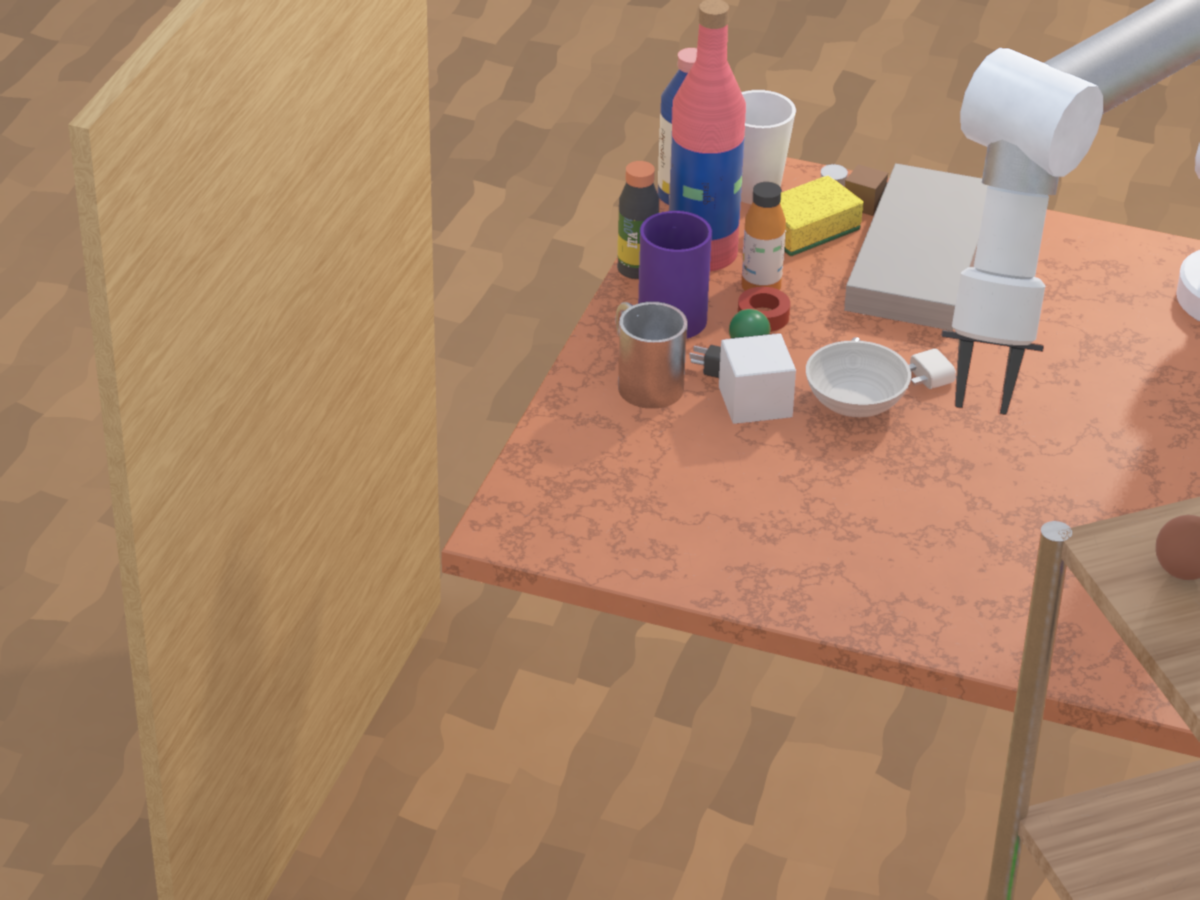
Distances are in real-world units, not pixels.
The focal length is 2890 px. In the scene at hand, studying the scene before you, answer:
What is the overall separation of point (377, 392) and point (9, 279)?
1.21 m

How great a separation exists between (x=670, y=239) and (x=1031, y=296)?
49.6 centimetres

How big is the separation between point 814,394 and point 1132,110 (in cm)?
217.6

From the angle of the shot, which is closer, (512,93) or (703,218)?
(703,218)

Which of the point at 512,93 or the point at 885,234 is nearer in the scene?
the point at 885,234

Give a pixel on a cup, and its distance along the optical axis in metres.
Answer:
(765, 139), 3.117 metres

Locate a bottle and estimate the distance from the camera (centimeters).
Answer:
(634, 215), 301.6 centimeters

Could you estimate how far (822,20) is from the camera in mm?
5093

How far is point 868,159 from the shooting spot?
474.8cm

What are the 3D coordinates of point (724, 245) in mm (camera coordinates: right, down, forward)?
(132, -217, 3067)

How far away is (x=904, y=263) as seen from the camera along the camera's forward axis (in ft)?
9.97

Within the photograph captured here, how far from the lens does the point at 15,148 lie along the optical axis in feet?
15.52

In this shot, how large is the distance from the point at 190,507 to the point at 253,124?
397 mm

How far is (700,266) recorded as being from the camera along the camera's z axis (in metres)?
2.94

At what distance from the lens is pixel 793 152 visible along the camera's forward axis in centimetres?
476.1

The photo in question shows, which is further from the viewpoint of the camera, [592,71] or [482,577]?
[592,71]

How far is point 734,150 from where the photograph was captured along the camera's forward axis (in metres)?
3.00

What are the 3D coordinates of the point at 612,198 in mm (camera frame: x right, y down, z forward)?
(20, -405, 4646)

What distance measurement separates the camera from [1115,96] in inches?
103.40
